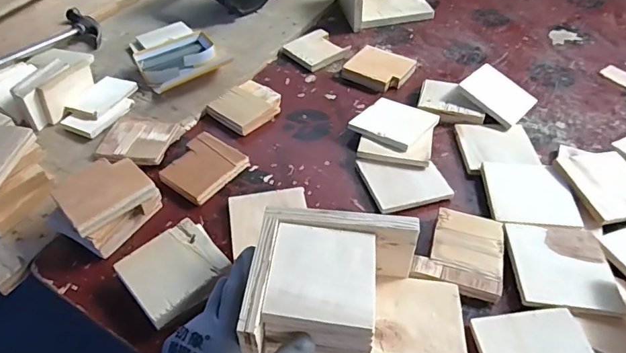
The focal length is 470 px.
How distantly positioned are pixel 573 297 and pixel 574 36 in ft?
1.72

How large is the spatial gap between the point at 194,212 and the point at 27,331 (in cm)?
91.6

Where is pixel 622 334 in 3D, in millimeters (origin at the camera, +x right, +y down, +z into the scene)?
(279, 142, 448)

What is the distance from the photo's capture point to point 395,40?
818mm

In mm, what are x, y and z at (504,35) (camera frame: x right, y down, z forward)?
(326, -242, 809)

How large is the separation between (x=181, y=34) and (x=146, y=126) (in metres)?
0.22

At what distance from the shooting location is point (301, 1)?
0.90 metres

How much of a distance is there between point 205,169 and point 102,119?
18.7 centimetres

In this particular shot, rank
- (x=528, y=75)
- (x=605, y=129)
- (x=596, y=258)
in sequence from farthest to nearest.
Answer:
(x=528, y=75) → (x=605, y=129) → (x=596, y=258)

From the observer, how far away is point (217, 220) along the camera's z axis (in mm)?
553

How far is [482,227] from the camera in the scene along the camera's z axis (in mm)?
518

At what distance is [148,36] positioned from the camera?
0.78 metres

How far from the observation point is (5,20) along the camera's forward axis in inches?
31.47

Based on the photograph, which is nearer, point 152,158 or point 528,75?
point 152,158

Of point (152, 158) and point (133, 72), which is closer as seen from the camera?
point (152, 158)

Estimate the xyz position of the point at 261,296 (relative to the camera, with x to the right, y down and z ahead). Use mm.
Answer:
(-43, 97, 382)

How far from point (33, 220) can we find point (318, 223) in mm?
360

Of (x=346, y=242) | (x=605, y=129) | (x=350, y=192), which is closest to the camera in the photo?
(x=346, y=242)

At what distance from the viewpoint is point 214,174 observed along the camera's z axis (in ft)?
1.90

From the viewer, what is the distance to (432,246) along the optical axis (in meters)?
0.50

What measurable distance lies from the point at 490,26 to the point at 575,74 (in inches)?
6.68

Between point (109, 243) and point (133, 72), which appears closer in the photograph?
point (109, 243)

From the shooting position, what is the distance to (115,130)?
63.2 centimetres
